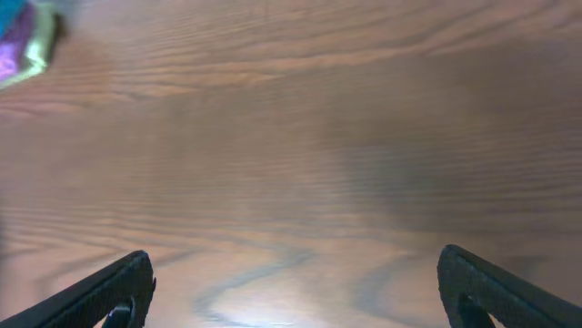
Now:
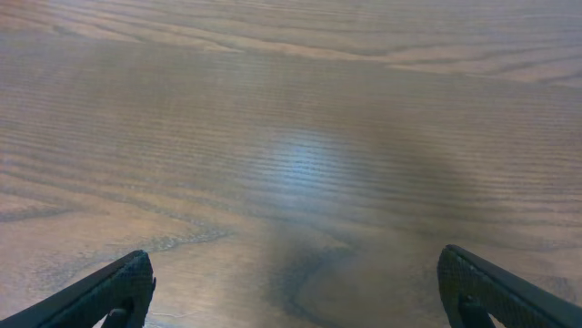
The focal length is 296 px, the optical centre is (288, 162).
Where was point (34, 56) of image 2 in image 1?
[126, 126]
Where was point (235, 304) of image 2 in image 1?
[329, 312]
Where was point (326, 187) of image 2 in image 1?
[386, 200]
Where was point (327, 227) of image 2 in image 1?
[392, 238]
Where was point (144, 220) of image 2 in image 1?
[245, 252]
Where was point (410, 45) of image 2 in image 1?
[452, 18]
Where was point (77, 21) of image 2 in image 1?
[144, 83]
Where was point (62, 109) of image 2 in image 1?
[160, 169]
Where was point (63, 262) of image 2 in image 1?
[201, 292]
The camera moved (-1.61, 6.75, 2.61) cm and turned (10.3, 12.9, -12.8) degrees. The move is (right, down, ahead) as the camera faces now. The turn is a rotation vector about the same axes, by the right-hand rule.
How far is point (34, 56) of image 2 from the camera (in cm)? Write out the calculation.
Same point in image 1: (126, 126)
Lens distortion: small
With the camera's turn undone = (126, 126) rotated by (-10.3, -12.9, 12.8) degrees = (39, 129)
Disparity in y = 129 − 56 = 73 px
Pixels from centre = 129 − 162 = -33 px
Depth = (focal length × move down − pixels from centre × move ahead) ÷ disparity = (296 × 6.75 − (-33) × 2.61) ÷ 73 = (1998 − (-86.13)) ÷ 73 = 2084.13 ÷ 73 = 28.5 cm
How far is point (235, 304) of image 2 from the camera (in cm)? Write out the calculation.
Same point in image 1: (329, 312)
Lens distortion: small
With the camera's turn undone = (329, 312) rotated by (-10.3, -12.9, 12.8) degrees = (218, 386)
Disparity in y = 386 − 304 = 82 px
Pixels from centre = 386 − 162 = 224 px
Depth = (focal length × move down − pixels from centre × move ahead) ÷ disparity = (296 × 6.75 − 224 × 2.61) ÷ 82 = (1998 − 584.64) ÷ 82 = 1413.36 ÷ 82 = 17.2 cm
